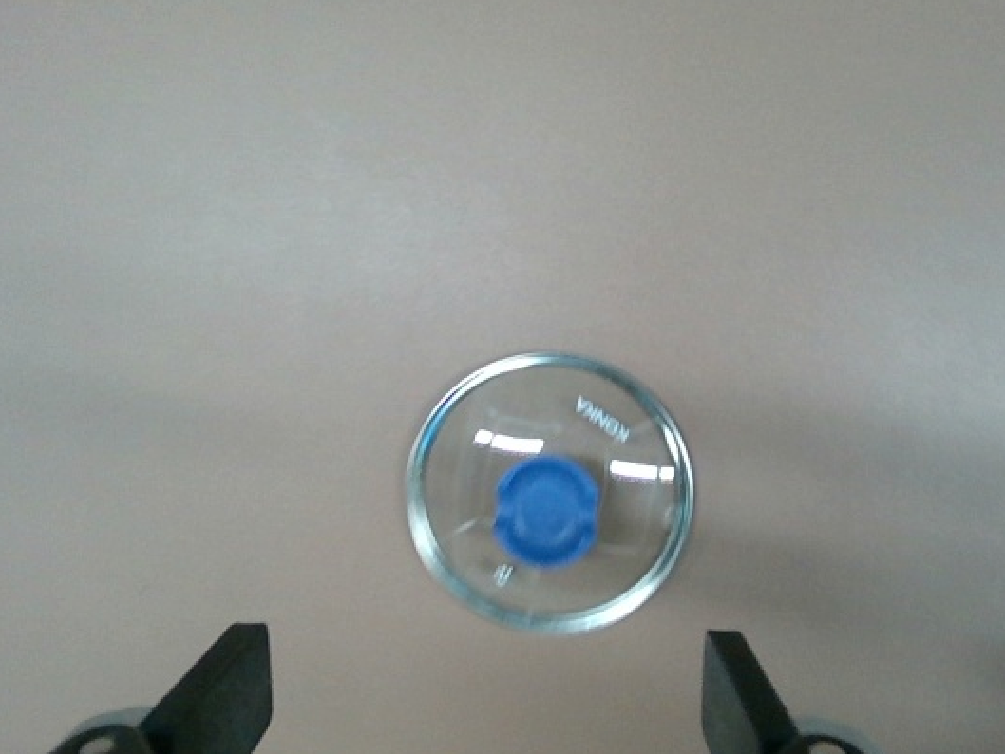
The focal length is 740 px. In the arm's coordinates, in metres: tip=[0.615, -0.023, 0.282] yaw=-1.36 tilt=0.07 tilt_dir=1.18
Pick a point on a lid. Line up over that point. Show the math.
Lid: at (549, 521)
Where the gripper would land: (541, 487)
Gap right in the image ≈ 0.004 m
Gap up in the image ≈ -0.019 m
Image right, in the arm's axes = (cos(yaw), sin(yaw)) = (cos(-1.36), sin(-1.36)) = (0.209, -0.978)
Image up, in the arm's axes = (-sin(yaw), cos(yaw)) = (0.978, 0.209)
Move = gap right * image right + gap up * image up = 0.004 * (0.209, -0.978) + (-0.019) * (0.978, 0.209) = (-0.018, -0.008) m
New position = tip + move = (0.615, -0.023) + (-0.018, -0.008) = (0.597, -0.031) m
Distance to move = sqrt((-0.018)^2 + (-0.008)^2) = 0.01970 m
Lined up to begin with (within 0.02 m)? 0.01970 < 0.02, so yes
